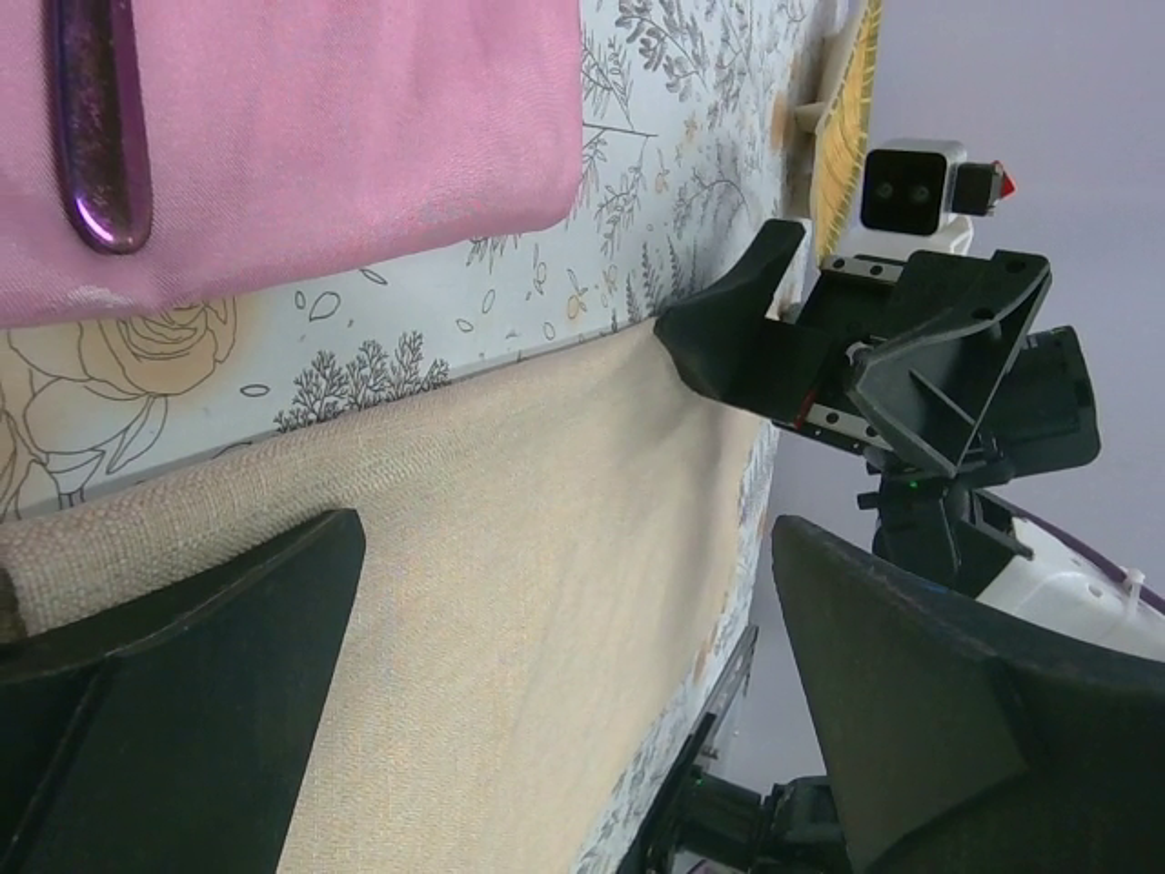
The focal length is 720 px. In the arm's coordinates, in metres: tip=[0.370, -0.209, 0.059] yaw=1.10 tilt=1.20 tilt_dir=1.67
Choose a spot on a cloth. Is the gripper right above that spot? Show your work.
Cloth: at (548, 501)
Spot straight below the gripper: (398, 494)
Error right in the image ≈ 0.079 m
Error up in the image ≈ -0.035 m
Image right, in the arm's axes = (cos(yaw), sin(yaw)) = (cos(1.10), sin(1.10)) = (0.454, 0.891)
Image up, in the arm's axes = (-sin(yaw), cos(yaw)) = (-0.891, 0.454)
Move = error right × image right + error up × image up = 0.079 × (0.454, 0.891) + (-0.035) × (-0.891, 0.454) = (0.067, 0.054) m
Target = tip + move = (0.370, -0.209) + (0.067, 0.054) = (0.437, -0.155) m
Length of the move = √(0.067² + 0.054²) = 0.086 m
Lined up (within 0.02 m)? 0.086 ≥ 0.02, so no
